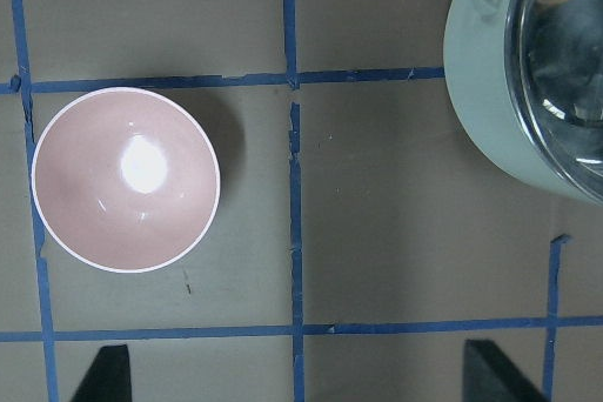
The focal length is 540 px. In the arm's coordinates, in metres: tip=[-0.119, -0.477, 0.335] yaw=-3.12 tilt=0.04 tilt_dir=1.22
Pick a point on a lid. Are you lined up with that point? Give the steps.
Lid: at (565, 33)
Where the gripper would land: (270, 170)
Gap right in the image ~ 0.233 m
Gap up in the image ~ 0.115 m
Image right, in the arm's axes = (cos(yaw), sin(yaw)) = (cos(-3.12), sin(-3.12)) = (-1.000, -0.022)
Image up, in the arm's axes = (-sin(yaw), cos(yaw)) = (0.022, -1.000)
Move = gap right * image right + gap up * image up = 0.233 * (-1.000, -0.022) + 0.115 * (0.022, -1.000) = (-0.230, -0.120) m
New position = tip + move = (-0.119, -0.477) + (-0.230, -0.120) = (-0.349, -0.597) m
Distance to move = sqrt((-0.230)**2 + (-0.120)**2) = 0.259 m
Lined up (within 0.02 m)? 0.259 >= 0.02, so no
